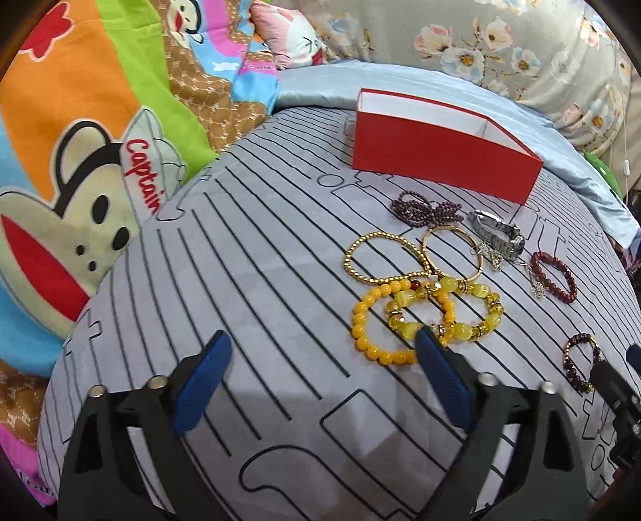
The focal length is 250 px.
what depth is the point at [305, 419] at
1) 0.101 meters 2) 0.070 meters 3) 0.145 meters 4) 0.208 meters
1
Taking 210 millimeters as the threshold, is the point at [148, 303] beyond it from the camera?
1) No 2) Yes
1
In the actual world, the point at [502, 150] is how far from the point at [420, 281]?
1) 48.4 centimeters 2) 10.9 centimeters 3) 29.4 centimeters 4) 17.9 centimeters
4
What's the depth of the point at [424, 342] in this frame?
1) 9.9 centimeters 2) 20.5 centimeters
1
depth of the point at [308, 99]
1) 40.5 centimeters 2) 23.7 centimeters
1
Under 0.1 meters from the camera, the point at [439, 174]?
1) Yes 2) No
2
